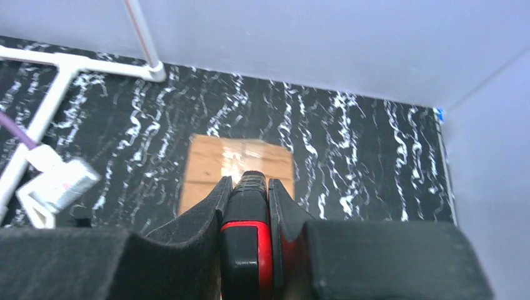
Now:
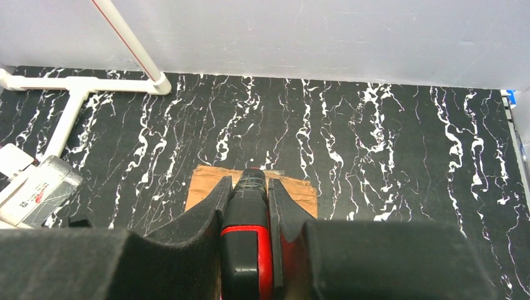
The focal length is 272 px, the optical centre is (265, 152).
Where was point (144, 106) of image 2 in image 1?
[136, 90]
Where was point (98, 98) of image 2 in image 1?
[88, 78]
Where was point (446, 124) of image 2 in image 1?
[395, 130]
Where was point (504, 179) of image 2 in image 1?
[434, 174]
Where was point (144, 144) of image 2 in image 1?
[137, 125]
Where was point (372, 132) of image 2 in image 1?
[340, 131]
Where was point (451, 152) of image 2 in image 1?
[398, 151]
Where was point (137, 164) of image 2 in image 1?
[129, 143]
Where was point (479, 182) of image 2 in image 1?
[417, 176]
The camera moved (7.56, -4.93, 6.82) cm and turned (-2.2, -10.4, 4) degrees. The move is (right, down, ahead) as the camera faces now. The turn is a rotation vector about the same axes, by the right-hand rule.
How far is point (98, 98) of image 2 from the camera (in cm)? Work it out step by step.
Match in image 1: (88, 78)
Lens distortion: small
Without the rotation = (88, 78) rotated by (2.2, 10.4, -4) degrees = (146, 84)
Shift in x = 146 - 98 = 48 px
Pixels from centre = 146 - 265 = -119 px
Depth = (focal length · move right - pixels from centre · move ahead) / shift = (272 · 7.56 - (-119) · 6.82) / 48 = (2056.32 - (-811.58)) / 48 = 2867.9 / 48 = 59.7 cm
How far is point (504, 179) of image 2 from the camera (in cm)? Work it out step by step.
Match in image 1: (434, 174)
Lens distortion: small
Without the rotation = (434, 174) rotated by (2.2, 10.4, -4) degrees = (513, 151)
Shift in y = 151 - 179 = -28 px
Pixels from centre = 151 - 152 = -1 px
Depth = (focal length · move down - pixels from centre · move ahead) / shift = (272 · (-4.93) - (-1) · 6.82) / (-28) = (-1340.96 - (-6.82)) / (-28) = -1334.14 / (-28) = 47.6 cm
